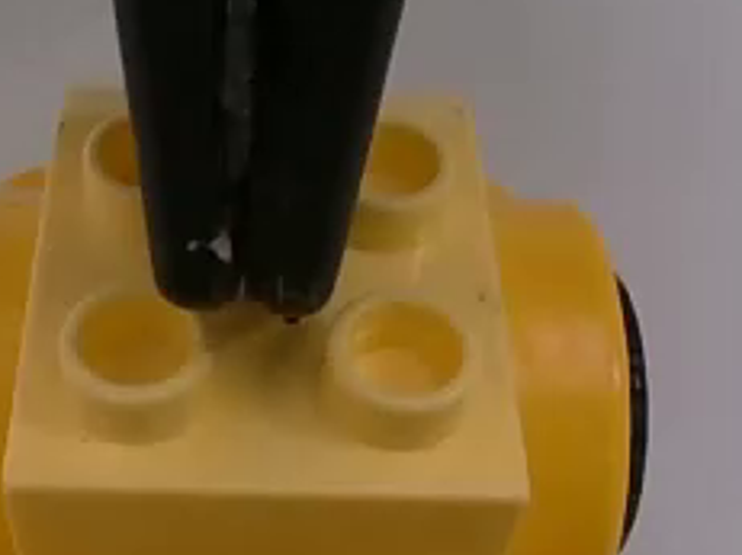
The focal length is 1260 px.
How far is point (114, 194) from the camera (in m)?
0.090
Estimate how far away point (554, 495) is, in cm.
9.4
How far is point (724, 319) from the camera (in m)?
0.134
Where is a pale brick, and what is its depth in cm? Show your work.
Position in the image: (268, 540)
Edge pixels: (19, 360), (507, 369)
Span in the image = √((507 − 19)² + (369 − 360)²) = 488 px
Physical span ≈ 3.2 cm
Distance from the camera = focal length × physical span / span in the image = 1260 × 3.2 / 488 = 8.3 cm
